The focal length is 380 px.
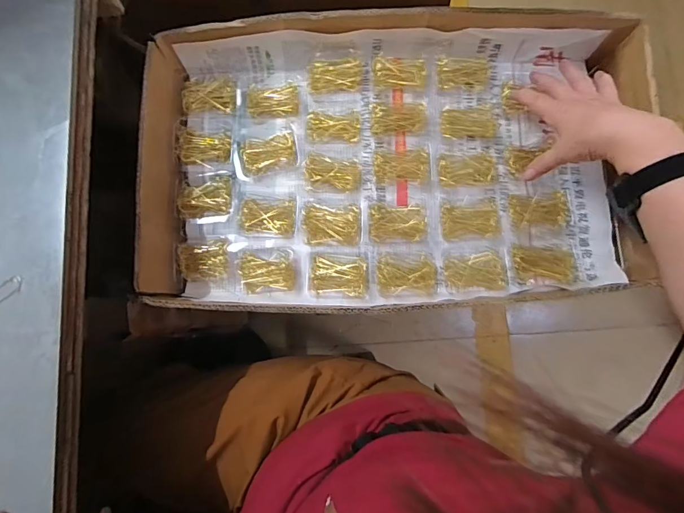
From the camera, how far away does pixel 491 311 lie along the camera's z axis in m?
1.099

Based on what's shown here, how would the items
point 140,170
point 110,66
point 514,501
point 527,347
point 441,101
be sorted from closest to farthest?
point 514,501
point 140,170
point 441,101
point 110,66
point 527,347

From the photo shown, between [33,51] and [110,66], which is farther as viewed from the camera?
[110,66]

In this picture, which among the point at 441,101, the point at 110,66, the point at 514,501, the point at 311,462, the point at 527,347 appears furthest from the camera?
the point at 527,347

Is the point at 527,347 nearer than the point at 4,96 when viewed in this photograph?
No

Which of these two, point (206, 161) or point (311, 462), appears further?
point (206, 161)

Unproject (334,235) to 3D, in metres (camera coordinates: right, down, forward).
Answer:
(-0.009, -0.027, 0.483)

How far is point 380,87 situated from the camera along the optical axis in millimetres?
515

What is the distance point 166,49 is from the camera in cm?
47.9

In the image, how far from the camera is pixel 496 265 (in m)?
0.465

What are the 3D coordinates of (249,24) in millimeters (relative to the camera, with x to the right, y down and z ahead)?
(-113, -284, 470)

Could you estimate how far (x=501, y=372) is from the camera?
109.6 centimetres

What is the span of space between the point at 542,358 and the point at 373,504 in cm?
104.6

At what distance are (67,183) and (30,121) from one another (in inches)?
2.92

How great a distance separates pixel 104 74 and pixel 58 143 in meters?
0.415

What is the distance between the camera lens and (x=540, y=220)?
1.592 feet

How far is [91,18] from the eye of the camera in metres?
0.417

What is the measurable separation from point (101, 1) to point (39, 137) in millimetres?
196

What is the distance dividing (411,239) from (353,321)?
65.4cm

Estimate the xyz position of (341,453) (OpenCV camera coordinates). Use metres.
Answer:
(0.000, 0.208, 0.407)

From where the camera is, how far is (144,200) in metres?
0.460

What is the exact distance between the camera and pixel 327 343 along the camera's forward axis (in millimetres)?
1102

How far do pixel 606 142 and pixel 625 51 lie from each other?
0.210m
